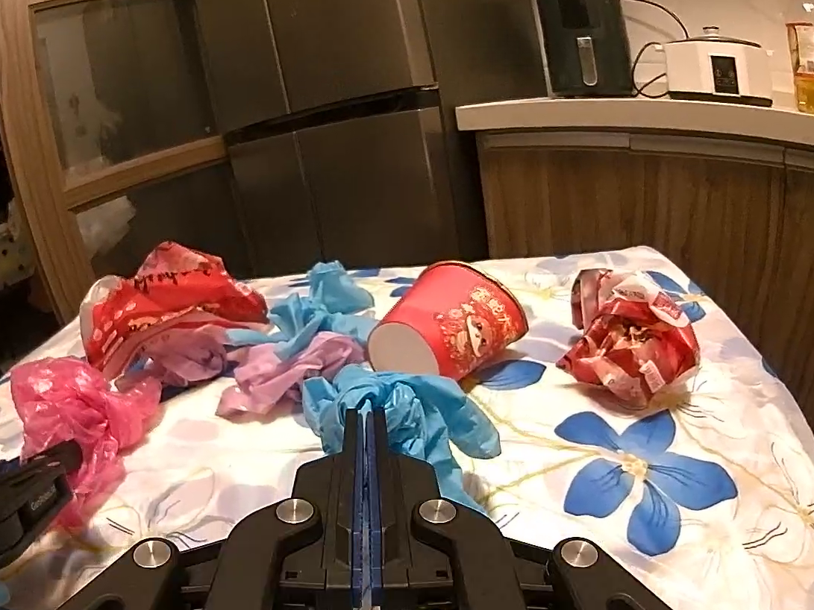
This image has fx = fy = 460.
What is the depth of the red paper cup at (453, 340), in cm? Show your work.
Real span ≈ 6.2 cm
Endpoints: (403, 296), (482, 365)
Span in pixels = √((482 − 403)² + (365 − 296)²) = 105 px
Depth = focal length × real span / span in pixels = 460 × 6.2 / 105 = 27.2 cm
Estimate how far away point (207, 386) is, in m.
0.321
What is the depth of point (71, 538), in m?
0.190
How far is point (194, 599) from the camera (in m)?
0.066
